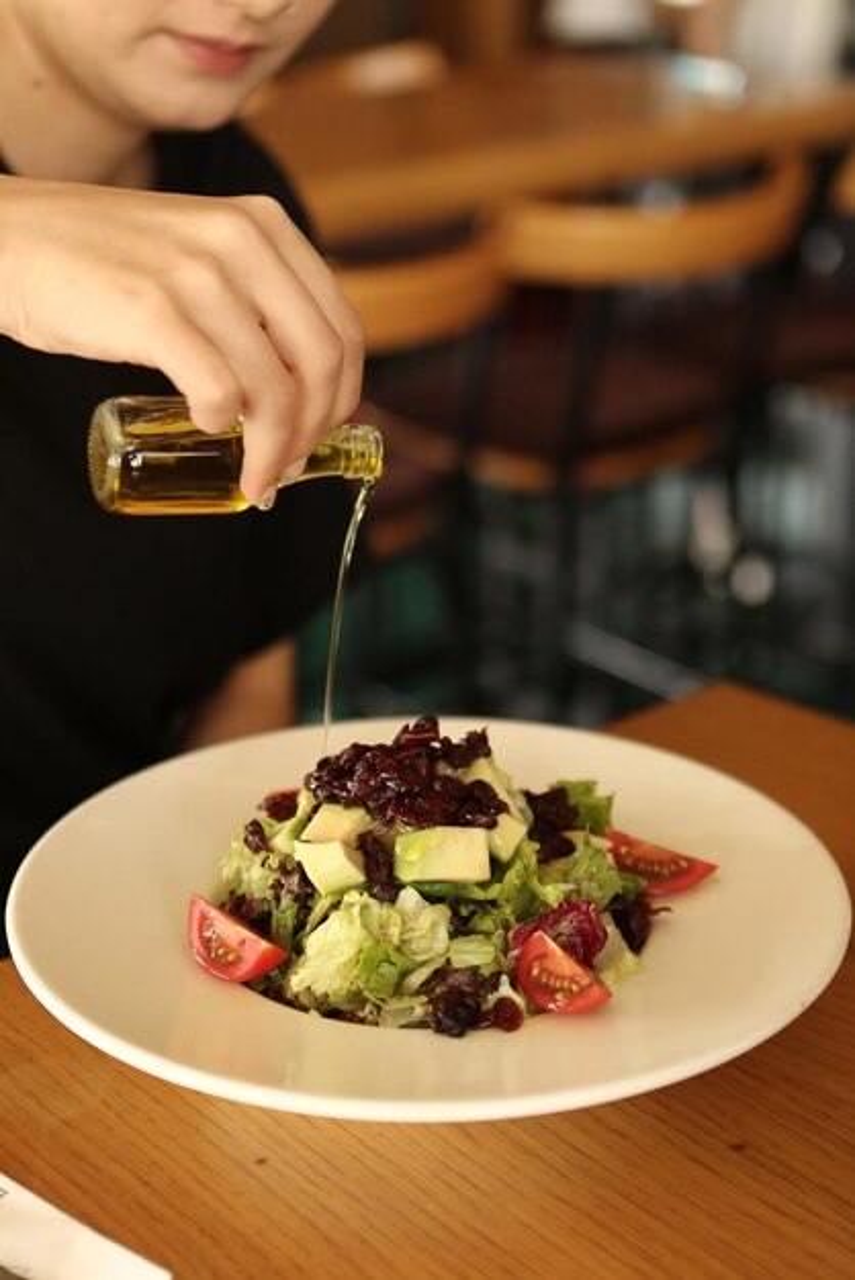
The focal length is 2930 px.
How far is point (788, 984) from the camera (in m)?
0.954
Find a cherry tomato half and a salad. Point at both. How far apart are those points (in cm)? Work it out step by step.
Cherry tomato half: at (657, 863), depth ≈ 105.6 cm
Salad: at (434, 892), depth ≈ 100.2 cm
Difference across the image ≈ 8.1 cm
Depth difference = 105.6 − 100.2 = 5.4 cm
Total distance = √(difference across the image² + depth difference²) = √(8.1² + 5.4²) = 9.7 cm
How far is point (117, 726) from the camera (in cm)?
133.3
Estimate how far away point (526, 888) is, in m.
1.016
